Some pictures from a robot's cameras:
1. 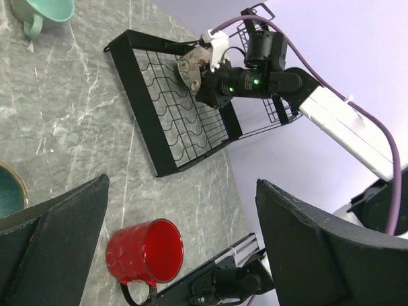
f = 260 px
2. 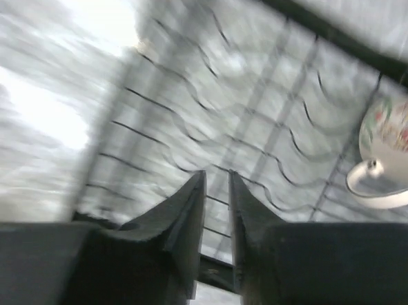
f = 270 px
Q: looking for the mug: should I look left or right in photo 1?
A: Left
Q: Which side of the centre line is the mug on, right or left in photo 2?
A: Right
